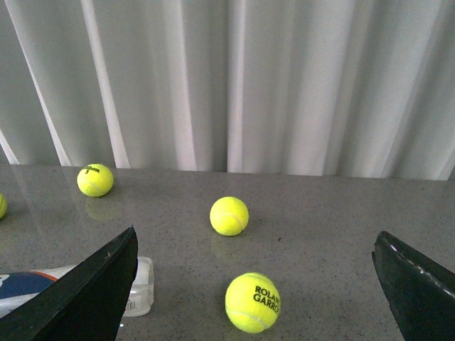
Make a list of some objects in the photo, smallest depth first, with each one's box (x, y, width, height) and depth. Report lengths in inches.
white plastic bottle: [0, 256, 154, 62], 12.4 in
yellow tennis ball: [225, 273, 56, 60], 12.5 in
yellow tennis ball: [210, 197, 39, 39], 18.6 in
yellow tennis ball: [0, 193, 7, 26], 20.2 in
yellow tennis ball: [77, 164, 37, 33], 22.6 in

